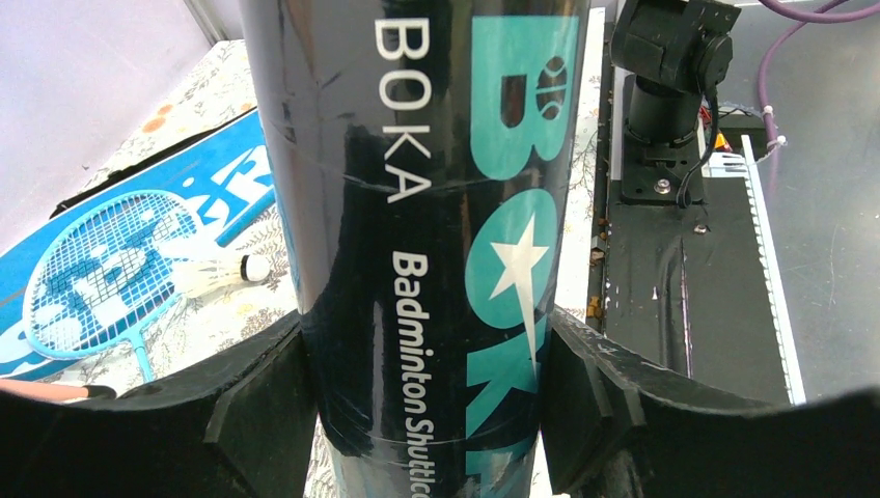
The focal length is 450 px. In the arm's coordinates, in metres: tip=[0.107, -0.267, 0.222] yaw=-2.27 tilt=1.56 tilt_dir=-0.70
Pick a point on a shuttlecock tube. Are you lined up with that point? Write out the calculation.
Shuttlecock tube: pixel (416, 92)
Going straight down, the gripper lands at: (501, 466)
Gap right in the picture: about 0.017 m (measured parallel to the ground, though from here the point appears left of the landing spot)
Gap up in the picture: about -0.021 m (measured parallel to the ground, though from here the point appears above the landing spot)
Picture right, in the arm's axes = (cos(yaw), sin(yaw)) = (cos(-2.27), sin(-2.27)) = (-0.644, -0.765)
Picture up, in the arm's axes = (-sin(yaw), cos(yaw)) = (0.765, -0.644)
Move = gap right * picture right + gap up * picture up = 0.017 * (-0.644, -0.765) + (-0.021) * (0.765, -0.644) = (-0.027, 0.001) m
Goal = tip + move = (0.107, -0.267) + (-0.027, 0.001) = (0.080, -0.266) m
Distance to move = sqrt((-0.027)^2 + 0.001^2) = 0.027 m
Lined up (within 0.02 m)? 0.027 >= 0.02, so no
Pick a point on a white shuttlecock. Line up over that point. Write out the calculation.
White shuttlecock: pixel (199, 275)
Going straight down, the gripper lands at: (501, 466)
Gap right in the picture: about -0.273 m
Gap up in the picture: about 0.177 m
Picture right, in the arm's axes = (cos(yaw), sin(yaw)) = (cos(-2.27), sin(-2.27)) = (-0.644, -0.765)
Picture up, in the arm's axes = (-sin(yaw), cos(yaw)) = (0.765, -0.644)
Move = gap right * picture right + gap up * picture up = -0.273 * (-0.644, -0.765) + 0.177 * (0.765, -0.644) = (0.311, 0.095) m
Goal = tip + move = (0.107, -0.267) + (0.311, 0.095) = (0.418, -0.172) m
Distance to move = sqrt(0.311^2 + 0.095^2) = 0.325 m
Lined up before moving (within 0.02 m)? 0.325 >= 0.02, so no
